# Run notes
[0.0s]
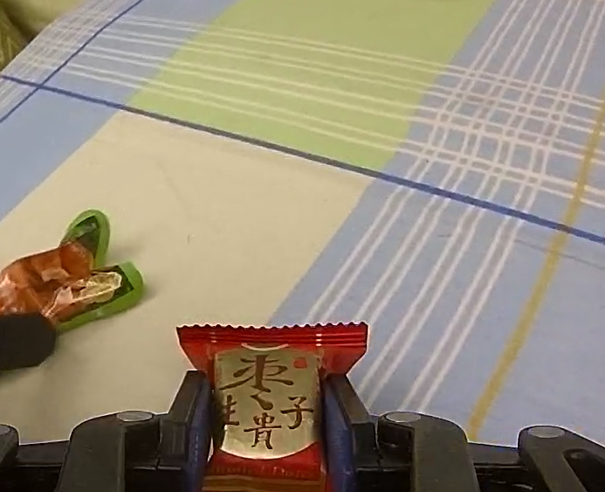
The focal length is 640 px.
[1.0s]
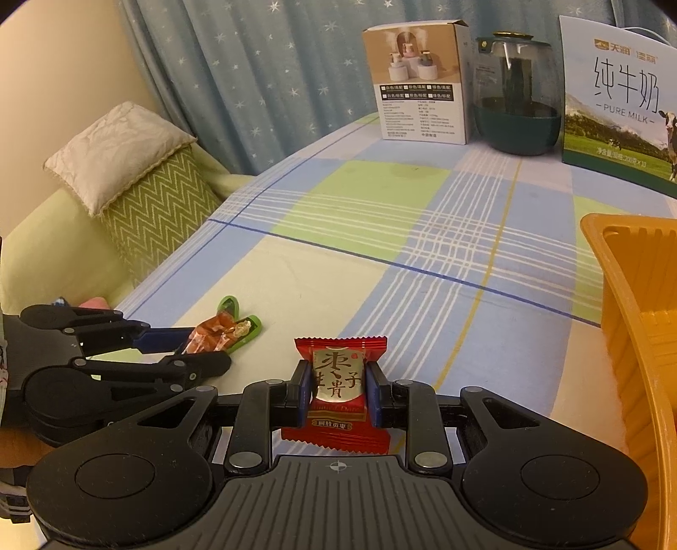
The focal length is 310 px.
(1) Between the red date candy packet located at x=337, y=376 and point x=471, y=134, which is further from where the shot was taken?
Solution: Point x=471, y=134.
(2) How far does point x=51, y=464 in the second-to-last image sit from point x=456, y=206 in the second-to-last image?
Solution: 18.2 cm.
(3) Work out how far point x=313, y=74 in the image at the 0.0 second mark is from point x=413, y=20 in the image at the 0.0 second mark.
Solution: 6.7 cm.
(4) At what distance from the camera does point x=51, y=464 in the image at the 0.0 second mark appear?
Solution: 8.5 cm.
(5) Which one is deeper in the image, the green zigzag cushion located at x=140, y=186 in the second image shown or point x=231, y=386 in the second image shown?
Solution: The green zigzag cushion located at x=140, y=186 in the second image shown.
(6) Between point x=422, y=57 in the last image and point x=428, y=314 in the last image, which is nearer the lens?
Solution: Point x=428, y=314 in the last image.
